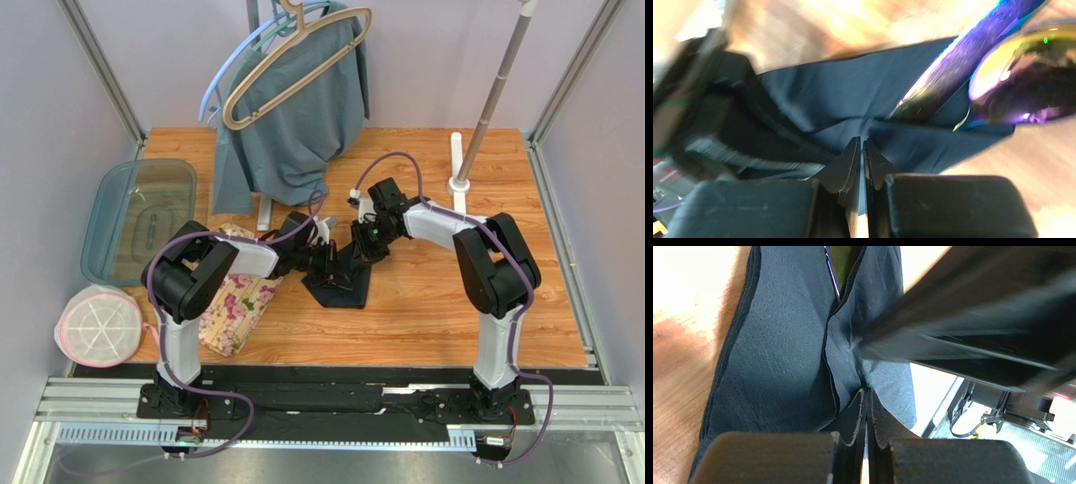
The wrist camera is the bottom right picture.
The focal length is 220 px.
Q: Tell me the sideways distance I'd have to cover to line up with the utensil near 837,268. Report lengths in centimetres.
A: left: 1.3 centimetres
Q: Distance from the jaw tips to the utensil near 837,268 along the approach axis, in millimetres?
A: approximately 19 millimetres
